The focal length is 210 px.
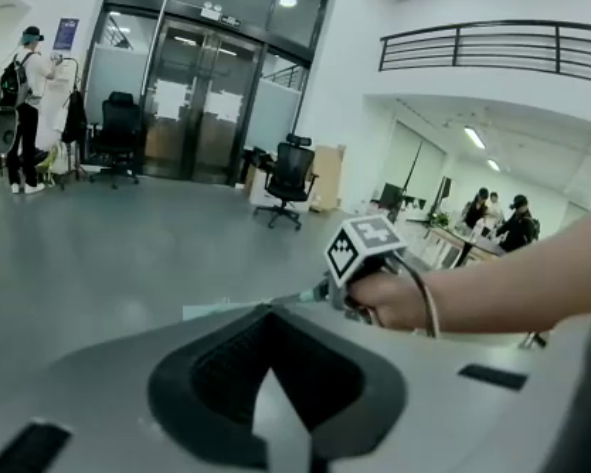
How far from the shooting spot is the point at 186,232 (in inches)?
75.59

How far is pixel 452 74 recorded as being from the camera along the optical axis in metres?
2.129

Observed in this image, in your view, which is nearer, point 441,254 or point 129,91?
point 129,91

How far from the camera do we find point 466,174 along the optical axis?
4727 mm

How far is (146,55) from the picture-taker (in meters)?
1.832

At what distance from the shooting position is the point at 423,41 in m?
2.350

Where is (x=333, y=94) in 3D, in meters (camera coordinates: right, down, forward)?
(0.703, -2.393, 3.136)

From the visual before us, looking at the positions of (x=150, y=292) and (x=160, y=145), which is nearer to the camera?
(x=150, y=292)

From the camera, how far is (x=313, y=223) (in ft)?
10.654

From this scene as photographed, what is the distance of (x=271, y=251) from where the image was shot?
2173mm

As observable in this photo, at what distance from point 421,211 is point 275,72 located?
16.344 feet

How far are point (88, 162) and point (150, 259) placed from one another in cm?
225.3

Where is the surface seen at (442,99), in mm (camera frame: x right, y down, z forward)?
(2265, -1931, 2485)

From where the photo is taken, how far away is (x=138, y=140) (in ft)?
7.389

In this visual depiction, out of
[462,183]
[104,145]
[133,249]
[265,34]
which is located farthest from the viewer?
[462,183]

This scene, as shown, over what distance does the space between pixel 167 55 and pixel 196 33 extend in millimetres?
531

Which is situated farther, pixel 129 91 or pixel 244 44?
pixel 244 44

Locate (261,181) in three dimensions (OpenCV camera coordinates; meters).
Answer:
(-0.486, -0.782, 2.970)

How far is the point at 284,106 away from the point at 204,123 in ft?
4.545

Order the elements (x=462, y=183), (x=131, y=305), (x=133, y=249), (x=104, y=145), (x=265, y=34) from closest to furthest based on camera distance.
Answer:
1. (x=131, y=305)
2. (x=133, y=249)
3. (x=104, y=145)
4. (x=265, y=34)
5. (x=462, y=183)

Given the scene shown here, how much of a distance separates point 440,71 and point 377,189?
271.0 centimetres

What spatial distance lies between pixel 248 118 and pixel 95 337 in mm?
3270

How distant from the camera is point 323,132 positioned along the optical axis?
3416mm
